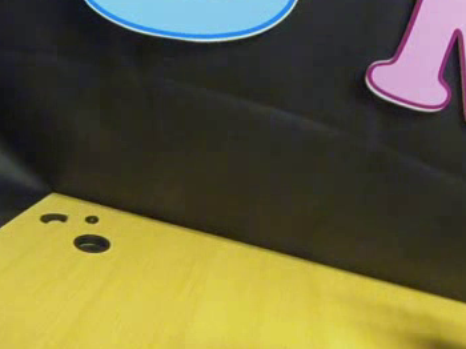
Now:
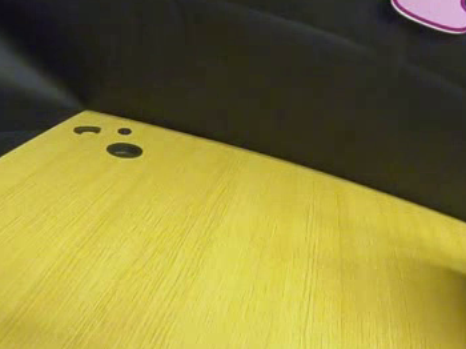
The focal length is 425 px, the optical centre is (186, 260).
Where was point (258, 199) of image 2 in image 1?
[229, 292]
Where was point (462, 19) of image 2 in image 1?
[439, 95]
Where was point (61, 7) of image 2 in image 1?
[25, 85]
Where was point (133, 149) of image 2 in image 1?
[101, 242]
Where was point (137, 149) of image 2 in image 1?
[105, 242]
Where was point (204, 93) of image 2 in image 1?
[172, 179]
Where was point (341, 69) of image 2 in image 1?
[313, 154]
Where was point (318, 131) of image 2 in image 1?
[289, 216]
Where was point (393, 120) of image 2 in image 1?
[366, 203]
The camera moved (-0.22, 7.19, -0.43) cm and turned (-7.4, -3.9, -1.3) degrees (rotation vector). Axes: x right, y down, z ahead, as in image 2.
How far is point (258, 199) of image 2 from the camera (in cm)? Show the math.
Same point in image 1: (229, 292)
Lens distortion: too large to triangulate
Depth ≈ 56.5 cm
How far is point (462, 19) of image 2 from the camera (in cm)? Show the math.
Same point in image 1: (439, 95)
Lens distortion: too large to triangulate
Depth ≈ 38.5 cm
